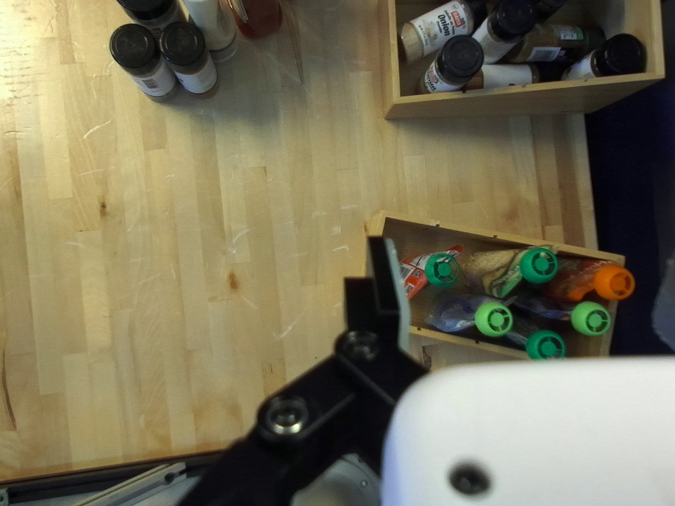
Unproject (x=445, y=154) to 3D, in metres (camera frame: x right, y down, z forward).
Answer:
(0.134, -0.123, 0.615)

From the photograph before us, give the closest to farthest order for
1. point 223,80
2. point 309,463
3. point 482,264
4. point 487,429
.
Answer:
point 487,429, point 309,463, point 482,264, point 223,80

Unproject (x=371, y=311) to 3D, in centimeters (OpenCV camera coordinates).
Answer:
(0.9, 1.5, 12.9)

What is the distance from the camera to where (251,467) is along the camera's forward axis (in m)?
0.094

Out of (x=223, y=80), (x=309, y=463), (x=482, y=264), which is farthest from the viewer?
(x=223, y=80)

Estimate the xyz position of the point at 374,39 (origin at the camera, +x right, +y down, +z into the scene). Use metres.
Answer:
(0.046, -0.265, 0.607)

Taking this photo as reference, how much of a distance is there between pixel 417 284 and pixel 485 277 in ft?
0.258

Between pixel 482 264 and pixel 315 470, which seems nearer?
pixel 315 470

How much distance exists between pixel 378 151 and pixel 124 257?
1.081 ft

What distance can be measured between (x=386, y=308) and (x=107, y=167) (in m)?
0.545

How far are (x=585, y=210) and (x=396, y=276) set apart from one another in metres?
0.579

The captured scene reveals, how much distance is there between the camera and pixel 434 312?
1.940ft

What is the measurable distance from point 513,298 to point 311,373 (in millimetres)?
469

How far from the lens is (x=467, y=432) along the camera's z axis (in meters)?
0.079

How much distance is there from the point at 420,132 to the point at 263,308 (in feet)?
0.954

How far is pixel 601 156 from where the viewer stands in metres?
0.768

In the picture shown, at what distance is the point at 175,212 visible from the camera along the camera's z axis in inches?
22.92

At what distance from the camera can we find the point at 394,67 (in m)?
0.543

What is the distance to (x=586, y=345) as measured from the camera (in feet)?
1.956

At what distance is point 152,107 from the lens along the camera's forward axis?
1.903 feet

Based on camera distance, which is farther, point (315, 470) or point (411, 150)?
point (411, 150)

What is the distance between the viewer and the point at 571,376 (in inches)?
3.49

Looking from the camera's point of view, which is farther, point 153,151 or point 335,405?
point 153,151
